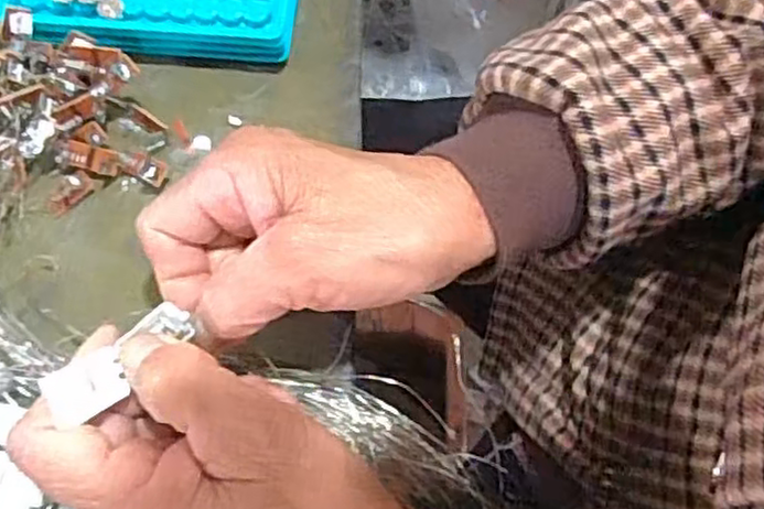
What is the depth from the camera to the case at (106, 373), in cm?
24.7
